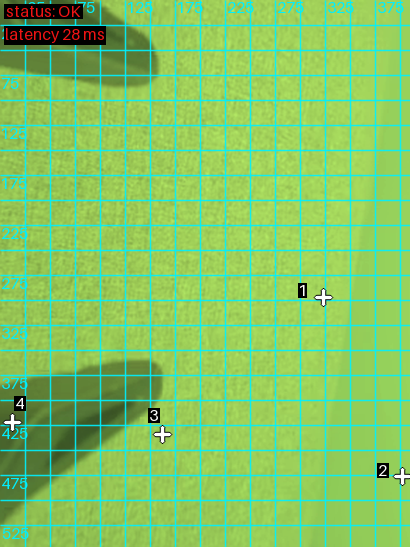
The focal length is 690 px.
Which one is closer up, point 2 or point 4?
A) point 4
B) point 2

A)

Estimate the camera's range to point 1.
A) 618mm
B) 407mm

B)

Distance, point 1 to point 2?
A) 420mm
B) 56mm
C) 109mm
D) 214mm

A)

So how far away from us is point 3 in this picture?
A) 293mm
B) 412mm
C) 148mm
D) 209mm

A)

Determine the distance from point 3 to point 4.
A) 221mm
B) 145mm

A)

